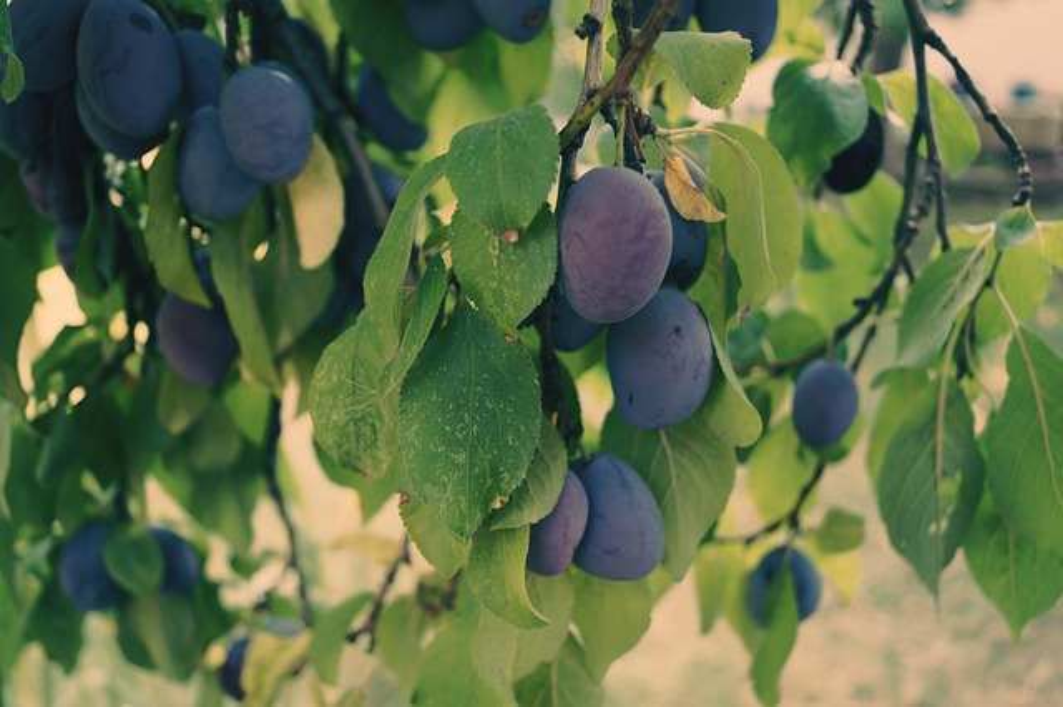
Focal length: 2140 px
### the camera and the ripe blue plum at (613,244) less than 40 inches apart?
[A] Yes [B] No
A

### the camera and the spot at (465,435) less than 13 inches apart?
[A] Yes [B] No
B

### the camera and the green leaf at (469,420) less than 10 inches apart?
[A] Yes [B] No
B

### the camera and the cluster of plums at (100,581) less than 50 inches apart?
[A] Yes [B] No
A

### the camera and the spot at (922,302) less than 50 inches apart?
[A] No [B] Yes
B

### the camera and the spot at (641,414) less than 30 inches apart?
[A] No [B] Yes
B

